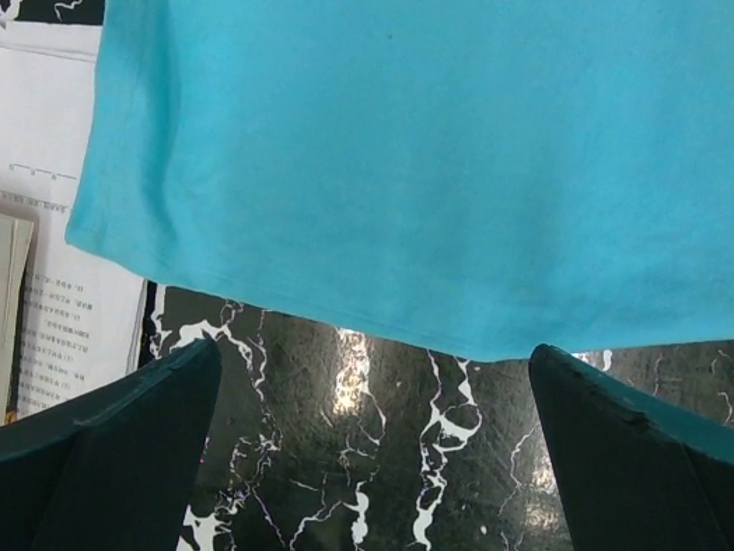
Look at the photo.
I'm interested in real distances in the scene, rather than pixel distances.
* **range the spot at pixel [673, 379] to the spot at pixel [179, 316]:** 25 centimetres
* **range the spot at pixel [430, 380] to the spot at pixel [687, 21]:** 19 centimetres
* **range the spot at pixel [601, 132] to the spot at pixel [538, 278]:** 7 centimetres
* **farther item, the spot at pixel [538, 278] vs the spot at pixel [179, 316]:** the spot at pixel [179, 316]
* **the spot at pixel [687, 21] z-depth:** 23 centimetres
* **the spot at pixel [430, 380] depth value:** 27 centimetres
